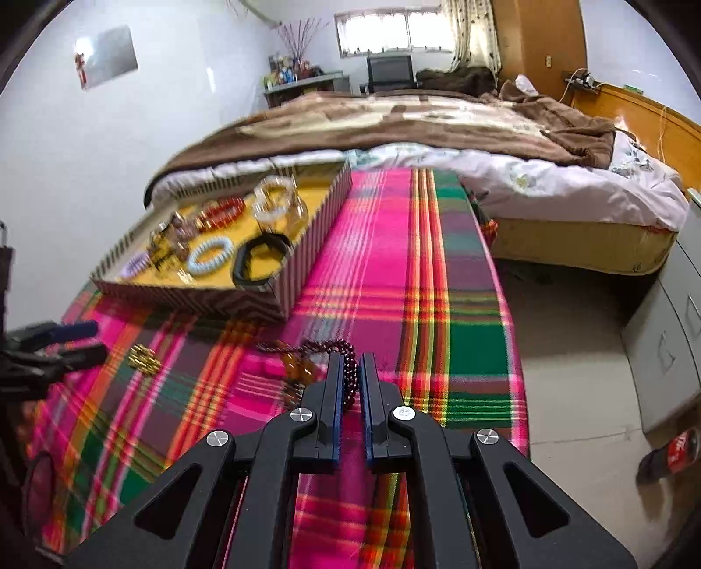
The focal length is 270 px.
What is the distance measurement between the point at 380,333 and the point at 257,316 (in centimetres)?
8.8

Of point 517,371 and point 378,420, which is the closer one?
point 378,420

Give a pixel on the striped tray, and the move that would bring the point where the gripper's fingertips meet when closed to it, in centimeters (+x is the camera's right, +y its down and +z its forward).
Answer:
(306, 258), offset (-3.4, -6.4, 8.0)

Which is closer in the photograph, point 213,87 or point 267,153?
point 267,153

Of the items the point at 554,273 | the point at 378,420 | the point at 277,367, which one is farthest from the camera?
the point at 554,273

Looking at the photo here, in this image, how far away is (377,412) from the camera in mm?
82

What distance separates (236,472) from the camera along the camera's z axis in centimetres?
6.2

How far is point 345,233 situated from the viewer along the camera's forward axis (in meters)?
0.251

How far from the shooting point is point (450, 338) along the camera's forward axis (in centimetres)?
15.7

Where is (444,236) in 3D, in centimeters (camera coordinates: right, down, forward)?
(8.6, -5.1, 22.7)

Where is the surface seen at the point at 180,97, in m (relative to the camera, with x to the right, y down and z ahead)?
(-1.137, -1.330, 1.184)

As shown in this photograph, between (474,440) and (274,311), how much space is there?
0.479 feet

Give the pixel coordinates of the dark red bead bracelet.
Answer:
[345, 363]

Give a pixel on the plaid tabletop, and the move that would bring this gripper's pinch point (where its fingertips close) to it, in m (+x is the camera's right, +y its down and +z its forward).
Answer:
(438, 272), offset (0.068, -0.053, 0.069)

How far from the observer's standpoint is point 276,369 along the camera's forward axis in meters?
0.161

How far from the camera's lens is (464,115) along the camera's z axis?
2.842 feet

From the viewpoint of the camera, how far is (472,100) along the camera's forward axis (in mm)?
1317

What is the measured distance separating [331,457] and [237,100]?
2.536 metres

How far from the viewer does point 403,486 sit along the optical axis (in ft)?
0.338

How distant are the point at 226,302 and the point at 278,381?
70 mm
